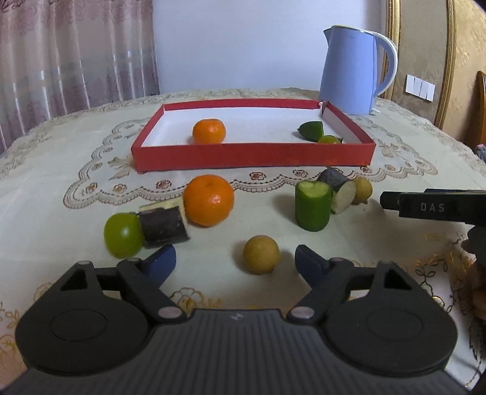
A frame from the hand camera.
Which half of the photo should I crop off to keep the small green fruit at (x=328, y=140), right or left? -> Left.
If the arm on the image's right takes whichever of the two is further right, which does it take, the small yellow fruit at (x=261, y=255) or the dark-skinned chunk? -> The small yellow fruit.
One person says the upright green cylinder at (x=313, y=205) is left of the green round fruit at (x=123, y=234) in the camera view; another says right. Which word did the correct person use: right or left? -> Right.
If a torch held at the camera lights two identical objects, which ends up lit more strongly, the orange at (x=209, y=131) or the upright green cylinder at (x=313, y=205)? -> The upright green cylinder.
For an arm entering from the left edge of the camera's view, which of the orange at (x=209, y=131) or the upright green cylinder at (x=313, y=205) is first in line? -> The orange.
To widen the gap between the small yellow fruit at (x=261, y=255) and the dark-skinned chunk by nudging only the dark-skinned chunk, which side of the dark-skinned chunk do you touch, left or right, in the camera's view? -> Right.
